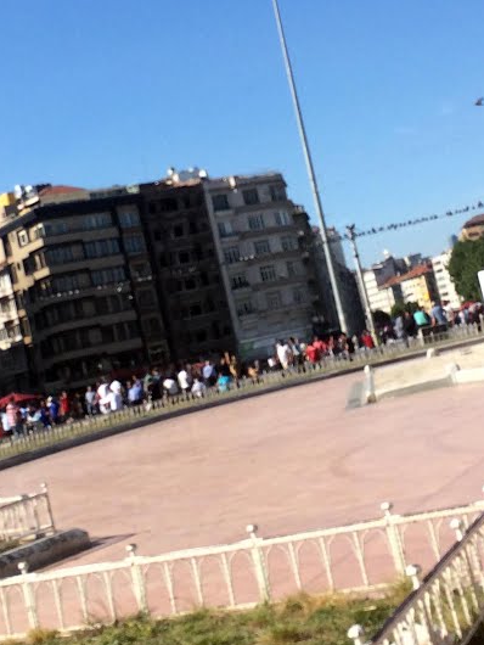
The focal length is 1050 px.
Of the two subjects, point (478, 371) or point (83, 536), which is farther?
point (478, 371)

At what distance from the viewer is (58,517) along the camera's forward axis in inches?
577

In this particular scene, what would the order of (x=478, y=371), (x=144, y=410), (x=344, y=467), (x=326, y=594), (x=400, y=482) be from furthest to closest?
(x=144, y=410), (x=478, y=371), (x=344, y=467), (x=400, y=482), (x=326, y=594)

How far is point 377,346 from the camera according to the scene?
40.0 metres

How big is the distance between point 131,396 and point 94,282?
145 ft

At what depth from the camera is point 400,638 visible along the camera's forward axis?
4.75 m

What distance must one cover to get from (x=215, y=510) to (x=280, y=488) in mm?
891

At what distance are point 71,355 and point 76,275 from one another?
6029 millimetres

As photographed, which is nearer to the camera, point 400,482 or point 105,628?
point 105,628

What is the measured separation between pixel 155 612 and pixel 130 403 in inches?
1136

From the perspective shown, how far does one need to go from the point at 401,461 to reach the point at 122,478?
22.8 feet

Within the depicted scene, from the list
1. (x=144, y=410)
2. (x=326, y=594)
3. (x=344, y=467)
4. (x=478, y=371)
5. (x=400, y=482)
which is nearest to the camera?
(x=326, y=594)

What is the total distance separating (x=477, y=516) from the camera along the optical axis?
20.5ft

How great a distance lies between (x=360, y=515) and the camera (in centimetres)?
961

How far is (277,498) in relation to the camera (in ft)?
38.1

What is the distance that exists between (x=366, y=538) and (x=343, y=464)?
4451mm

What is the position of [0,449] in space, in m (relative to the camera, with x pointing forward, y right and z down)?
(33.13, -7.49, 3.90)

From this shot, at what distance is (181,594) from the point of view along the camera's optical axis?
8449 mm

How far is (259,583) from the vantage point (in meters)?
7.35

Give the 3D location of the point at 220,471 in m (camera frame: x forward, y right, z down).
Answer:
(15.35, -0.30, 2.12)

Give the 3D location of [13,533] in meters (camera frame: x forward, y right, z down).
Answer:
(12.65, -2.68, 2.46)

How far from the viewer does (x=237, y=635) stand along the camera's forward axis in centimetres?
661

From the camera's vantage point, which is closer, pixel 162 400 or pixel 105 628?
pixel 105 628
